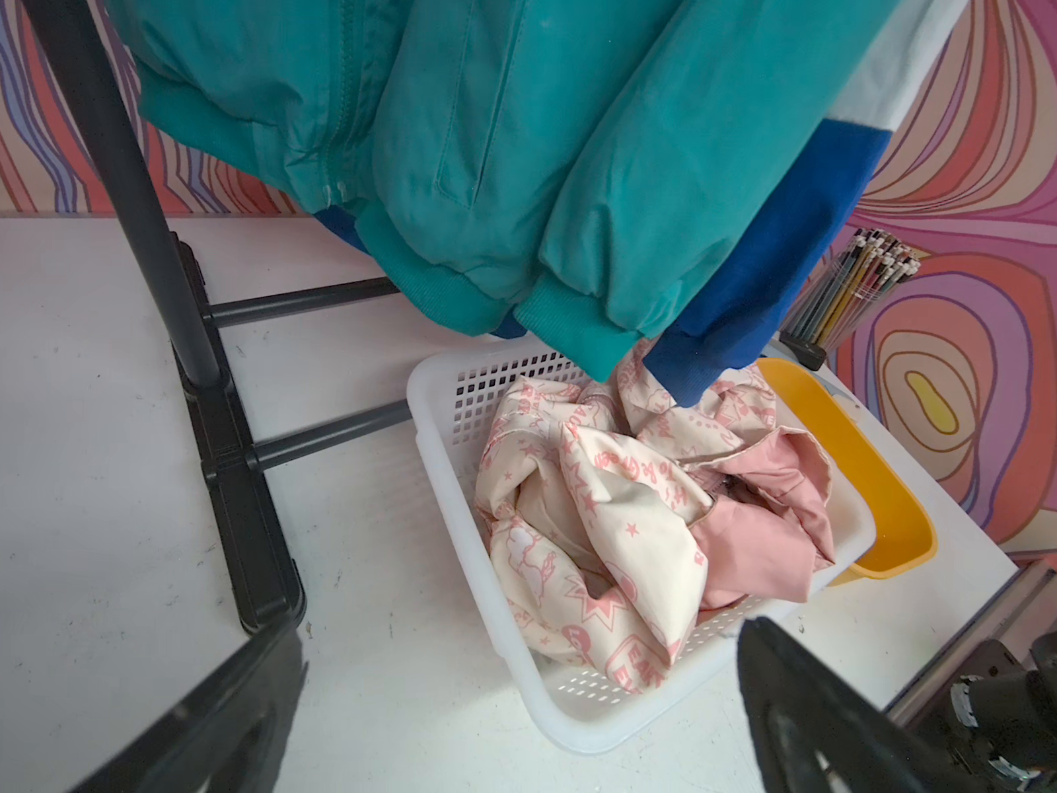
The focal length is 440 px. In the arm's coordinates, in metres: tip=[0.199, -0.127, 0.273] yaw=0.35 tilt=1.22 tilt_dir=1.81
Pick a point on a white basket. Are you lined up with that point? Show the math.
White basket: pixel (583, 712)
Where the gripper would land if it went straight down: (392, 758)
Offset right in the picture ~ 0.089 m
Offset up in the picture ~ 0.013 m
Picture right, in the arm's axes = (cos(yaw), sin(yaw)) = (cos(0.35), sin(0.35)) = (0.939, 0.343)
Picture up, in the arm's axes = (-sin(yaw), cos(yaw)) = (-0.343, 0.939)
Move = offset right * picture right + offset up * picture up = 0.089 * (0.939, 0.343) + 0.013 * (-0.343, 0.939) = (0.079, 0.043) m
New position = tip + move = (0.199, -0.127) + (0.079, 0.043) = (0.278, -0.084) m
Length of the move = sqrt(0.079**2 + 0.043**2) = 0.090 m
Lined up (within 0.02 m)? 0.090 >= 0.02, so no
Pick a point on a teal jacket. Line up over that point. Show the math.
Teal jacket: pixel (552, 150)
Where the gripper would land if it went straight down: (392, 758)
Offset right in the picture ~ 0.008 m
Offset up in the picture ~ 0.173 m
Picture right, in the arm's axes = (cos(yaw), sin(yaw)) = (cos(0.35), sin(0.35)) = (0.939, 0.343)
Picture up, in the arm's axes = (-sin(yaw), cos(yaw)) = (-0.343, 0.939)
Move = offset right * picture right + offset up * picture up = 0.008 * (0.939, 0.343) + 0.173 * (-0.343, 0.939) = (-0.052, 0.165) m
New position = tip + move = (0.199, -0.127) + (-0.052, 0.165) = (0.147, 0.038) m
Length of the move = sqrt((-0.052)**2 + 0.165**2) = 0.173 m
Lined up before the move (within 0.02 m)? 0.173 >= 0.02, so no
